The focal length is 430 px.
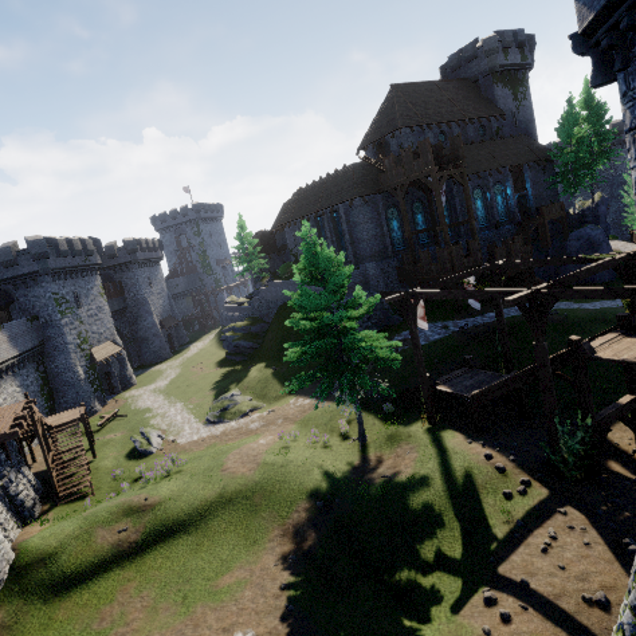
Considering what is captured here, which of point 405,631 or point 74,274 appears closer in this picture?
point 405,631

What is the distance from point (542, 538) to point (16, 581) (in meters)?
18.6

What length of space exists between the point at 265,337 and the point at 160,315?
74.0 ft

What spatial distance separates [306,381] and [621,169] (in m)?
70.9

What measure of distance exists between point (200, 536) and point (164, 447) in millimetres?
11795

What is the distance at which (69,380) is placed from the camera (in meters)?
37.7

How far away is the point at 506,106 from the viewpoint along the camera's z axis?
50.3 metres

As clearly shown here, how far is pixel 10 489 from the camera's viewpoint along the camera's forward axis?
67.5 feet

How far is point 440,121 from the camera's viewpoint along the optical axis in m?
44.9

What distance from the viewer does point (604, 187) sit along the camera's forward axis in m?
70.5

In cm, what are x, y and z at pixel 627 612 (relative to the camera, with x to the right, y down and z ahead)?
(436, 417, 678)

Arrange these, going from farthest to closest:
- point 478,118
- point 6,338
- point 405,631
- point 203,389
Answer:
point 478,118
point 203,389
point 6,338
point 405,631

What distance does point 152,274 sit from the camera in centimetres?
6154

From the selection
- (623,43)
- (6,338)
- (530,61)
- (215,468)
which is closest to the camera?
(623,43)

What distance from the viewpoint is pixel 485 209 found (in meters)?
45.0

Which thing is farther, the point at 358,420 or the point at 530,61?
the point at 530,61

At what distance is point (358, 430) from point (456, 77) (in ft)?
158

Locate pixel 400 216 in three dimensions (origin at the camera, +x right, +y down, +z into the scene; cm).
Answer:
(733, -929, 3957)

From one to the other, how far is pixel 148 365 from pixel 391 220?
37.9 metres

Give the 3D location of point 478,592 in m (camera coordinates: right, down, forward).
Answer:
(4.32, 7.49, 12.61)

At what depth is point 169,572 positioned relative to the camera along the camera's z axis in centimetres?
1650

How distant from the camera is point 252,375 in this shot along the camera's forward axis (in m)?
38.8

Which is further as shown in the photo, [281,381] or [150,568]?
[281,381]
